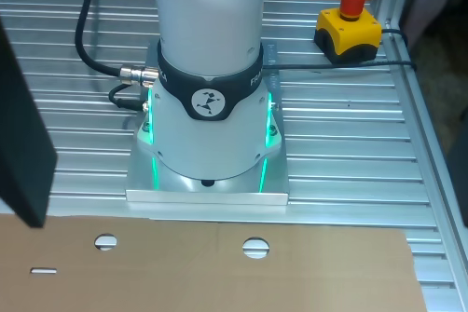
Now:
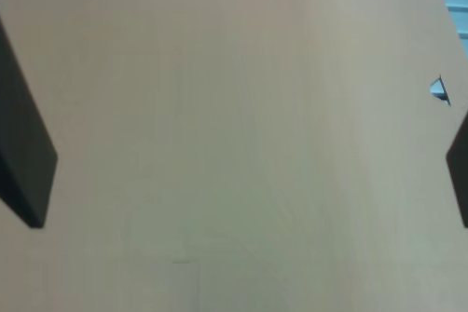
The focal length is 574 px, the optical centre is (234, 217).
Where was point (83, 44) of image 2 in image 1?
out of view
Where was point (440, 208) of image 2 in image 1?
out of view
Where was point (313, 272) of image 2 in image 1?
out of view
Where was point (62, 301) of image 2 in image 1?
out of view
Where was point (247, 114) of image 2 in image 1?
out of view
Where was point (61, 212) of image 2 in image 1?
out of view
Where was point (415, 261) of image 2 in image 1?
out of view
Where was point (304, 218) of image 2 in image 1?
out of view
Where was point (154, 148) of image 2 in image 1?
out of view
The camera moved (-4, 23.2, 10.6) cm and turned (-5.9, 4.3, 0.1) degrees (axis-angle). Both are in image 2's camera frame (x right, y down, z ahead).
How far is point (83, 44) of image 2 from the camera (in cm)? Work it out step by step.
Match in image 1: out of view, so can't triangulate
Depth ~ 45.1 cm
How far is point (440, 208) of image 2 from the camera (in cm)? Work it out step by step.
Match in image 1: out of view, so can't triangulate
Depth ~ 39.2 cm
